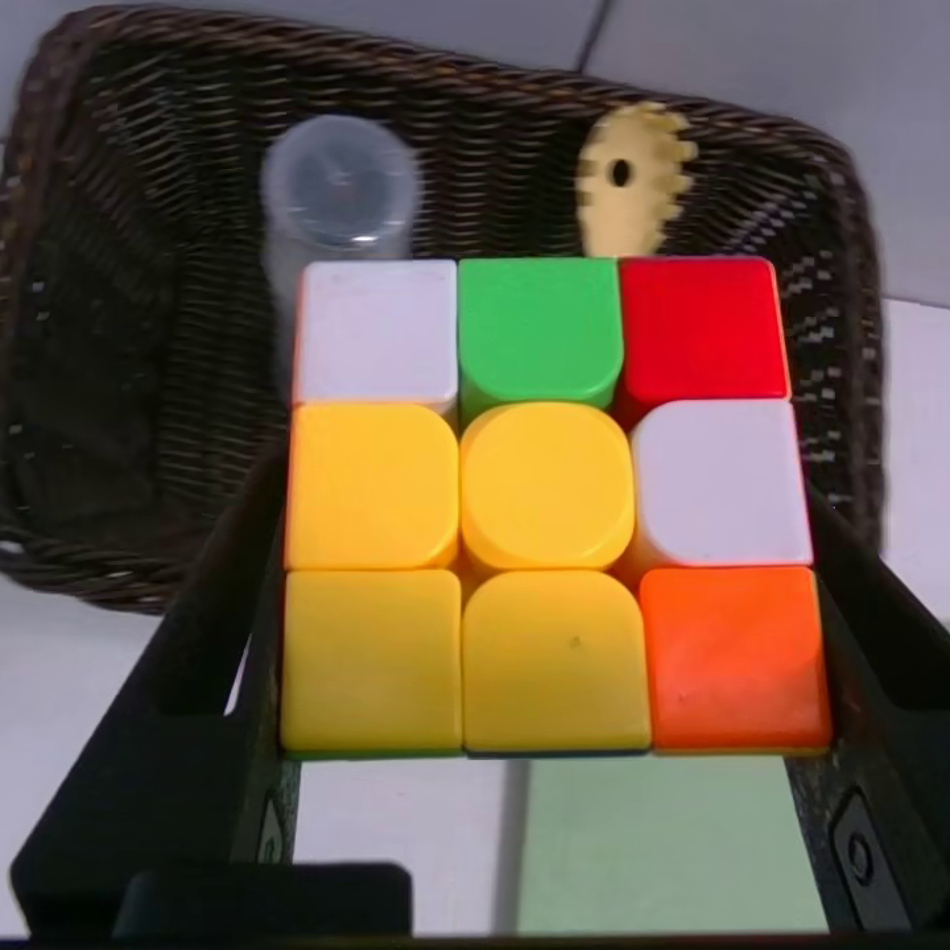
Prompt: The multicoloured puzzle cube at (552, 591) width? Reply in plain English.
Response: About 6.0 cm, judging by the image.

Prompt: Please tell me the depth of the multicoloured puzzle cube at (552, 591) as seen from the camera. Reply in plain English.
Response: It's roughly 9.6 cm from the lens.

